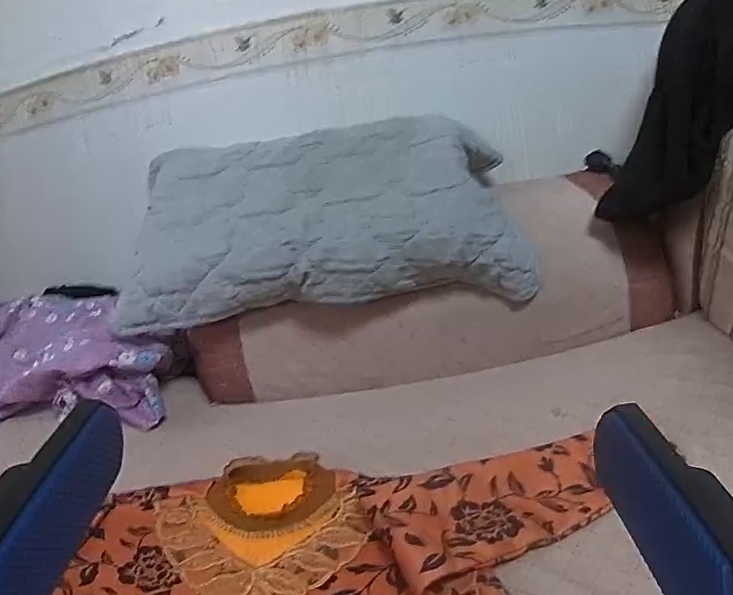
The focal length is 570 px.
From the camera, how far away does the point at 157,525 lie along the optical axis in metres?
0.58

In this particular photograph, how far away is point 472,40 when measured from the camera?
998mm

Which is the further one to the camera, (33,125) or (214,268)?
(33,125)

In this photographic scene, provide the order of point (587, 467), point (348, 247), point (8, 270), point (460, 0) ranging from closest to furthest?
point (587, 467) → point (348, 247) → point (460, 0) → point (8, 270)

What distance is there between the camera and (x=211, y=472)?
2.244 feet

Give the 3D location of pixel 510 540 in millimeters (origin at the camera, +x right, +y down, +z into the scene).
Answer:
(132, 228, 483)

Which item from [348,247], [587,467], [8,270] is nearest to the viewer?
[587,467]

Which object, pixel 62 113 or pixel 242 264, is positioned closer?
pixel 242 264

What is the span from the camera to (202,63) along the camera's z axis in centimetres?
99.6

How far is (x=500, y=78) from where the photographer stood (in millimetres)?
1023

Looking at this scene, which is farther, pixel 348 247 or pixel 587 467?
pixel 348 247

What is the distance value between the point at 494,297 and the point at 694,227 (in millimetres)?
367

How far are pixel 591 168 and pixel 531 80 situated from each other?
21.4cm

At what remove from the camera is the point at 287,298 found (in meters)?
0.82

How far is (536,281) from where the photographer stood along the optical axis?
83.7 centimetres

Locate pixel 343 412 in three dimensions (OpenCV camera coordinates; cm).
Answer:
(-3.2, 16.3, 79.3)

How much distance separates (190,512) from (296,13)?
2.854ft

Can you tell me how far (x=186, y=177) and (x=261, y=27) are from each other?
0.33 metres

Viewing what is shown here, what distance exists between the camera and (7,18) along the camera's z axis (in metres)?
0.93

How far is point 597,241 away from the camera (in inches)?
33.95

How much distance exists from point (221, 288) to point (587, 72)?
32.20 inches

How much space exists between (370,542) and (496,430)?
23.7 cm

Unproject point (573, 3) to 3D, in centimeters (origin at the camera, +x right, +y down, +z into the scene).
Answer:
(42.1, -57.6, 97.3)
